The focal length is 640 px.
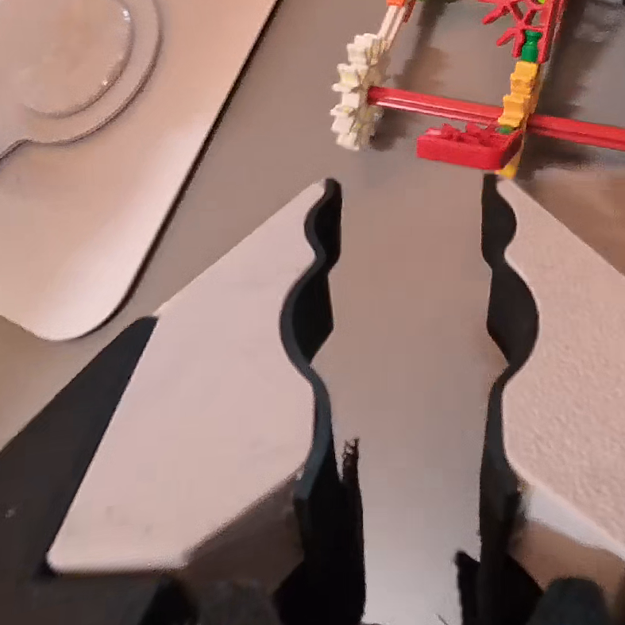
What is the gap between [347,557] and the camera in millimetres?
193

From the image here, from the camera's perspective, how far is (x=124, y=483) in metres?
0.076

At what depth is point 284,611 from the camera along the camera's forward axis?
19.0 centimetres

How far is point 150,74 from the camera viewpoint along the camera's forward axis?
0.281 metres

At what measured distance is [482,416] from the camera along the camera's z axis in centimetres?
18.6

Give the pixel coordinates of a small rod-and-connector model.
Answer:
(474, 112)

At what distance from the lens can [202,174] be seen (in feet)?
0.846

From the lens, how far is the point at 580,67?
0.638 feet
